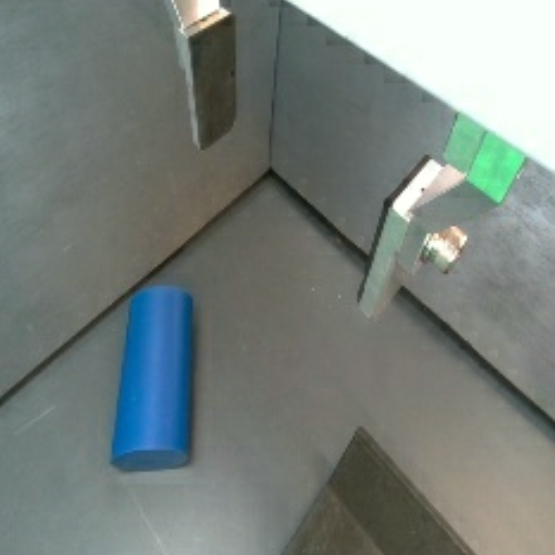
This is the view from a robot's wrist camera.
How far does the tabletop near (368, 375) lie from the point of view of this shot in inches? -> about 12.2 in
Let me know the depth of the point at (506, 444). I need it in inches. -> about 11.4 in
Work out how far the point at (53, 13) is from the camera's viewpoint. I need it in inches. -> about 11.3 in
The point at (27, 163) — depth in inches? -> about 11.1 in
